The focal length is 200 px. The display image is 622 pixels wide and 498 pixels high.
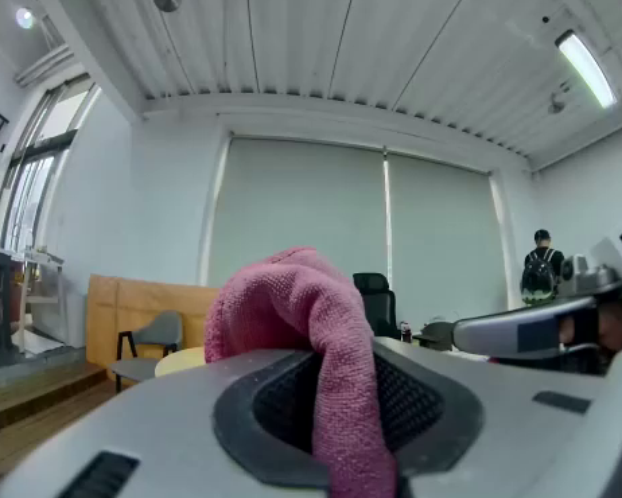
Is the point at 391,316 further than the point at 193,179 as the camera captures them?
No

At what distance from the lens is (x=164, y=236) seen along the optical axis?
5.411 ft

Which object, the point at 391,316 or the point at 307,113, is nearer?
the point at 391,316

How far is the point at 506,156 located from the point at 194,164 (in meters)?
3.875

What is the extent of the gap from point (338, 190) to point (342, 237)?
0.493 meters

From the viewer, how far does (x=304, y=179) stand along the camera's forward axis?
1989 millimetres

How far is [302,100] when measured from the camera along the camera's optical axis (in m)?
1.813

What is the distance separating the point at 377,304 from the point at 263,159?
179.5 cm

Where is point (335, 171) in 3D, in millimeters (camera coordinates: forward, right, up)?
(2017, 250, 813)

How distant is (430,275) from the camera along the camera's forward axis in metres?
1.872

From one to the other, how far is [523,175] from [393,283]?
8.561 ft

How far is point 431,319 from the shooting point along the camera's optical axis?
1.790 metres

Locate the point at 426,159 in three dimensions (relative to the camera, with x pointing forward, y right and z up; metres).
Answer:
(2.079, 1.384, 1.093)

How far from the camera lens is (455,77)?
1248mm

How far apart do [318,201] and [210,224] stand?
105.1 centimetres

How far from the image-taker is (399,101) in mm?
1718

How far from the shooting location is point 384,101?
5.780 ft

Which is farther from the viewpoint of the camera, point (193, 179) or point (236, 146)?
point (236, 146)

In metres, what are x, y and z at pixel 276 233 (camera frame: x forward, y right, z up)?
(1.894, -0.322, 0.143)

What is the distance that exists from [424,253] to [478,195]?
1.211 meters

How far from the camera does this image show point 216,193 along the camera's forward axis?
6.218 feet
